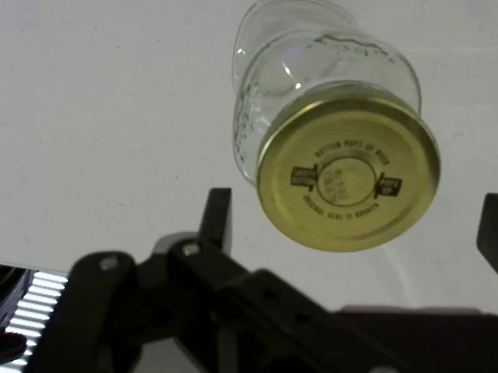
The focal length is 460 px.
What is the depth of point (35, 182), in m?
0.35
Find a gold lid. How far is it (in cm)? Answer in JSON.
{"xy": [348, 158], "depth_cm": 15.2}
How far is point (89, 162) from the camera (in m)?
0.35
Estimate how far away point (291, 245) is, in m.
0.39
